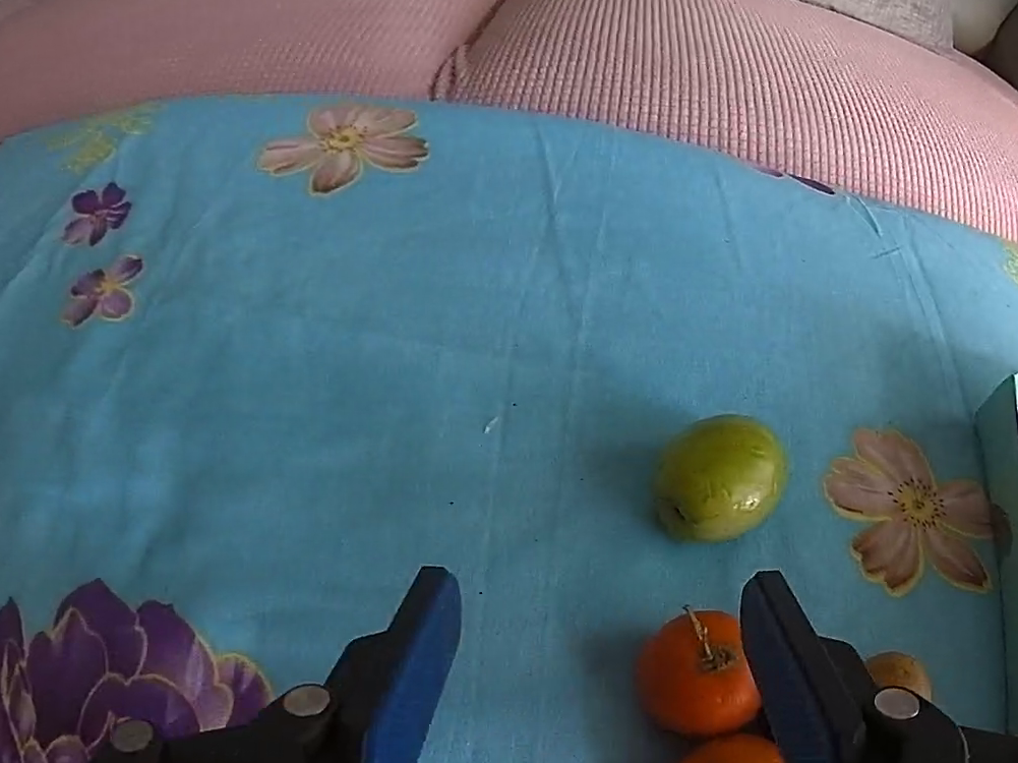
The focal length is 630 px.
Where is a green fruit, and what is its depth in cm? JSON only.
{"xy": [722, 477], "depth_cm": 17.9}
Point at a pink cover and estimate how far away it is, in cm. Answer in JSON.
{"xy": [762, 77], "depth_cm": 40.7}
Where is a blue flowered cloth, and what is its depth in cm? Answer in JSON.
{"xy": [202, 371], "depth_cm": 19.5}
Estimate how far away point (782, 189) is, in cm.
31.9
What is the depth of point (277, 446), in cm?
18.7
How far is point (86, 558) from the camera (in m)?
0.15
